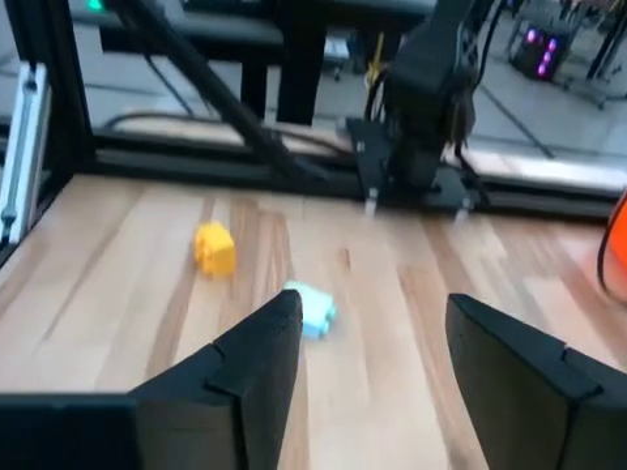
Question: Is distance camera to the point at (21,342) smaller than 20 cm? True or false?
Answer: False

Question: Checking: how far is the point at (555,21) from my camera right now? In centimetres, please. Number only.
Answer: 443.2

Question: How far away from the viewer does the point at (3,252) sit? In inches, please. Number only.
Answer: 13.6

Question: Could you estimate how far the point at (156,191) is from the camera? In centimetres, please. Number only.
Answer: 44.0

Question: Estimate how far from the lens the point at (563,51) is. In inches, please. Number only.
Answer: 165.9

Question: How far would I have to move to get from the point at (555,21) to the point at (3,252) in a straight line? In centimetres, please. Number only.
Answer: 549.4

